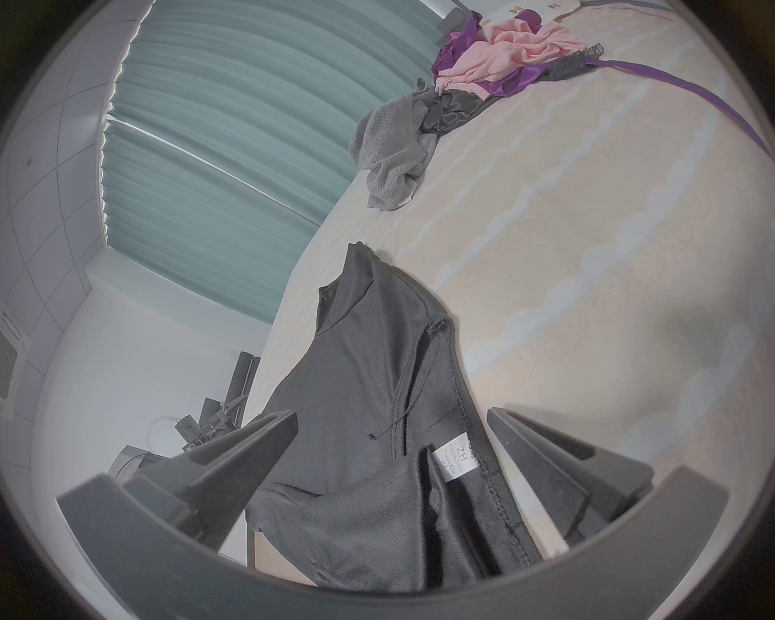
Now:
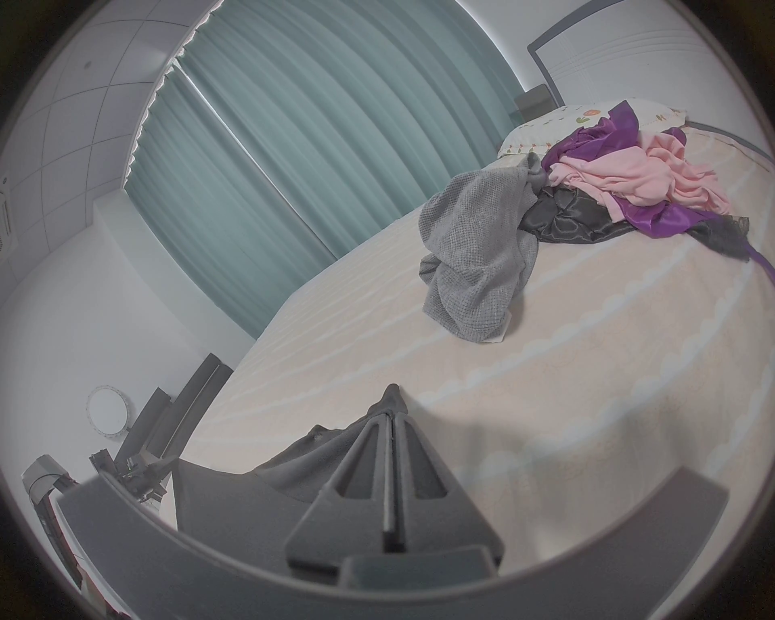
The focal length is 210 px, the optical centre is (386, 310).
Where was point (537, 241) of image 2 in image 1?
[436, 137]
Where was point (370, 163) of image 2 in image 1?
[321, 128]
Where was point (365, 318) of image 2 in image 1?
[343, 239]
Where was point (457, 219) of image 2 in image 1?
[365, 142]
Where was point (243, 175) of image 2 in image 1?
[212, 183]
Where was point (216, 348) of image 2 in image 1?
[245, 345]
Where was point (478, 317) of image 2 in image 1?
[387, 188]
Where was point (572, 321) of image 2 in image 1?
[446, 168]
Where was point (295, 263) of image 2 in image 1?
[286, 242]
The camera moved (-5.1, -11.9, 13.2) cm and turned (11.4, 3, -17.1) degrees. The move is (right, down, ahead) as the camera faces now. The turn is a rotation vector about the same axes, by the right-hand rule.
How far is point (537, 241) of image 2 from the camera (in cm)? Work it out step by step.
In image 1: (436, 137)
Lens distortion: too large to triangulate
Estimated depth ≈ 23.8 cm
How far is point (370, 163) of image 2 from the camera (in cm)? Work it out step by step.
In image 1: (321, 128)
Lens distortion: too large to triangulate
Estimated depth ≈ 117.6 cm
